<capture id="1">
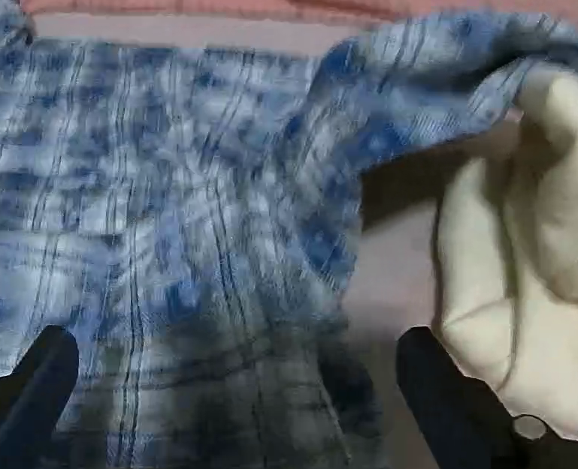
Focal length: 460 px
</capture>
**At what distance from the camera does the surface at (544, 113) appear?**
5.2 inches

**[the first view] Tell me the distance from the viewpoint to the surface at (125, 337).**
6.2 inches

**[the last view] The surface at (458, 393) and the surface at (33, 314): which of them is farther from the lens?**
The surface at (33, 314)

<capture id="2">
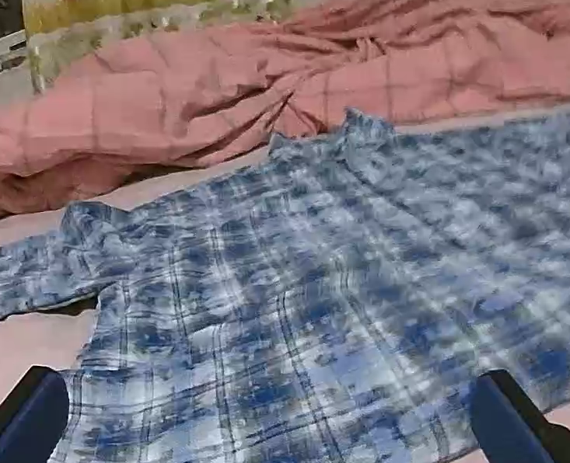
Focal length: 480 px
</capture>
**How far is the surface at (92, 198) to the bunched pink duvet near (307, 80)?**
16.6 inches

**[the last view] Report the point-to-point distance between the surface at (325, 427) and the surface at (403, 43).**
33.0 inches

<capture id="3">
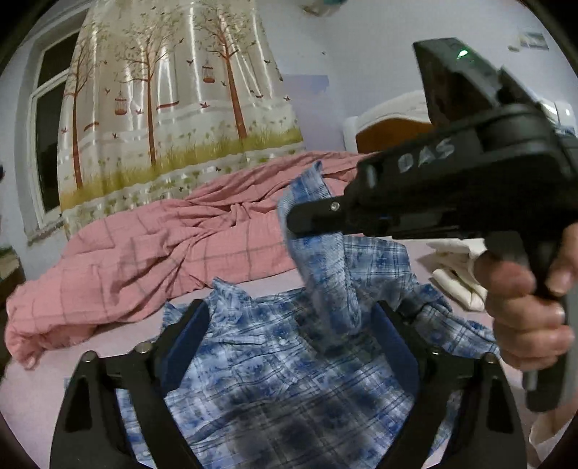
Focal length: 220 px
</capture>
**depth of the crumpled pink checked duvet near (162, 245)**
20.3 inches

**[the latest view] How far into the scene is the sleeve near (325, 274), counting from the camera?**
5.5 inches

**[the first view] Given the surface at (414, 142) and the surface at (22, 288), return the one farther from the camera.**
The surface at (22, 288)

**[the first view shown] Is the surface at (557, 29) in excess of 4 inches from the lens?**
Yep

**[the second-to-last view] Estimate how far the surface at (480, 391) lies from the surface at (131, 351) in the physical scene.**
9.7 inches

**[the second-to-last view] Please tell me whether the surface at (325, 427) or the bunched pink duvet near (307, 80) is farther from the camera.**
The bunched pink duvet near (307, 80)

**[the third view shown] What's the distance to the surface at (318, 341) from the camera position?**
11.8 inches

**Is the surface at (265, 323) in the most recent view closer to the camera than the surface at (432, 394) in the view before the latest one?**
Nope

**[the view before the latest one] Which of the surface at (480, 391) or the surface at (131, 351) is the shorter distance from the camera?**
The surface at (480, 391)

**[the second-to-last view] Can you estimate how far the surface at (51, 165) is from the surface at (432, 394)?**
25.6 inches

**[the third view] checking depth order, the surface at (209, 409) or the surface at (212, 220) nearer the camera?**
The surface at (209, 409)

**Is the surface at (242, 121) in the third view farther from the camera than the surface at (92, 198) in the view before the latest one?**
Yep

